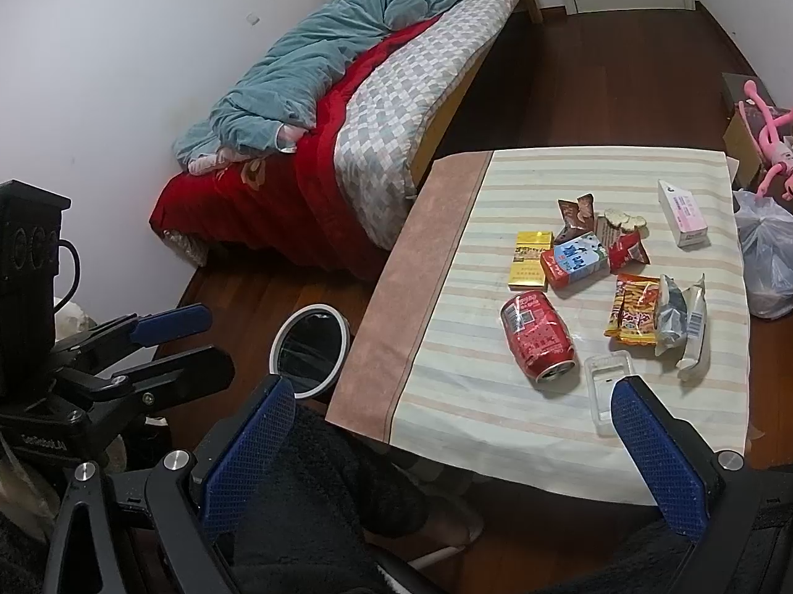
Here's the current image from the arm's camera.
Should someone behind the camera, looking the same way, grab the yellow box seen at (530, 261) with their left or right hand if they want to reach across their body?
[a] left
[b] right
a

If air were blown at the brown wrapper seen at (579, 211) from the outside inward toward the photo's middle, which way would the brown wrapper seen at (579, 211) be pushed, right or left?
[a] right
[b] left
b

